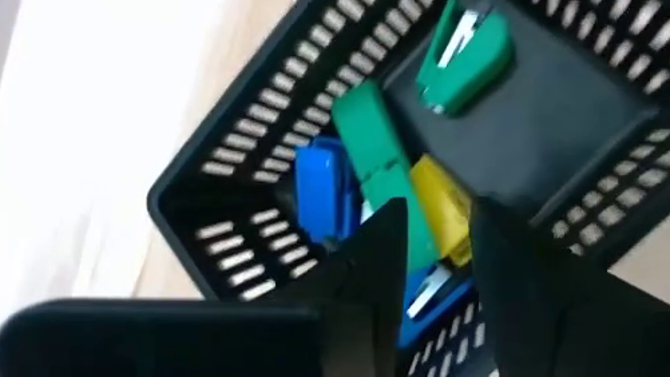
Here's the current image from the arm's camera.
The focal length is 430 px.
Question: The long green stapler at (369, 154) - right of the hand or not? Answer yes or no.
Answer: No.

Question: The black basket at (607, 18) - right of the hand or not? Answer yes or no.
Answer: Yes.

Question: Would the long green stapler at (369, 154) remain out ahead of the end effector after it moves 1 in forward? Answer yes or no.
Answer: Yes.

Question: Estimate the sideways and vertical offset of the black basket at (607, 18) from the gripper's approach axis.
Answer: Right 5.1 cm / up 4.6 cm.

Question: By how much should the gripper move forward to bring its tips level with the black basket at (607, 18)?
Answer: Approximately 3.4 cm.

